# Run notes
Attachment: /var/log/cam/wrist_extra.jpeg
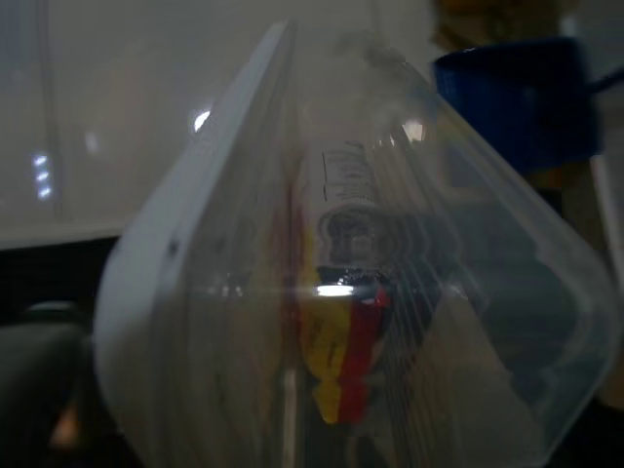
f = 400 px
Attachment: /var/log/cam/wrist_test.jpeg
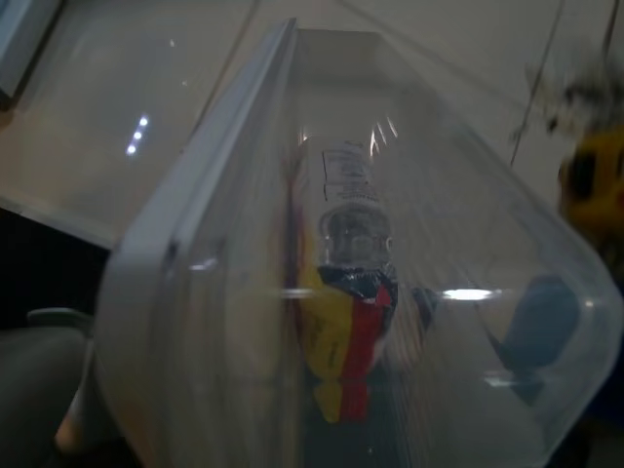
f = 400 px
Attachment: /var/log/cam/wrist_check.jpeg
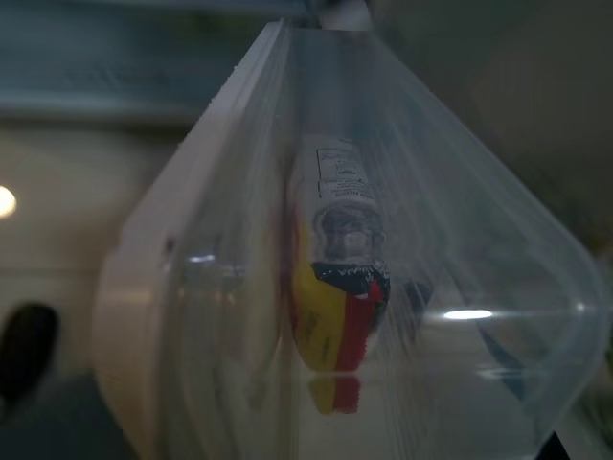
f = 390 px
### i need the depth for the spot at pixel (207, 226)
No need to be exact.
Around 10 cm

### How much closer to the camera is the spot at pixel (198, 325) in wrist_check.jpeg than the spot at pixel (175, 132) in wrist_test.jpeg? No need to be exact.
53 cm

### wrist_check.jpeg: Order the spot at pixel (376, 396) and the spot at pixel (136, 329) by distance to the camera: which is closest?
The spot at pixel (136, 329)

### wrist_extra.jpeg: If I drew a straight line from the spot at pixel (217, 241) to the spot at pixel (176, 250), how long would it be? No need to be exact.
Around 3 cm

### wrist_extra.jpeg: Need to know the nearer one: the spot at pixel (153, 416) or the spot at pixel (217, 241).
The spot at pixel (153, 416)

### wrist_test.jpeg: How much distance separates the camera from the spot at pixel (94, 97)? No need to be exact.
Around 59 cm

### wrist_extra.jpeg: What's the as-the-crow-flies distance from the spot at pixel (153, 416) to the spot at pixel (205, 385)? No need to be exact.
Around 2 cm

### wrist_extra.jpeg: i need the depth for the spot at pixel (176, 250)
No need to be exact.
Around 11 cm

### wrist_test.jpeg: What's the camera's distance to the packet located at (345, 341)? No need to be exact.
Around 19 cm

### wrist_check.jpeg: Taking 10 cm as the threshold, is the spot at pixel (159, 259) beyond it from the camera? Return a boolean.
False

